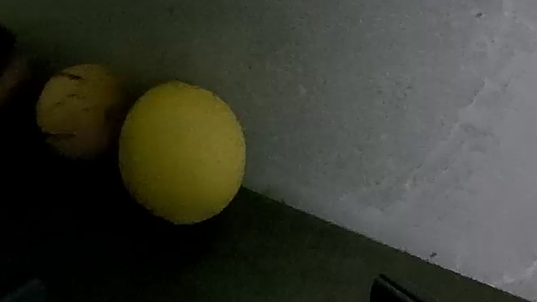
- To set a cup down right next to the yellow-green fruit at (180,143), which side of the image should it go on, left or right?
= left
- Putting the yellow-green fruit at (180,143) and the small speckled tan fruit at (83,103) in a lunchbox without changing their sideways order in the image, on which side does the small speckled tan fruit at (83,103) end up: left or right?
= left
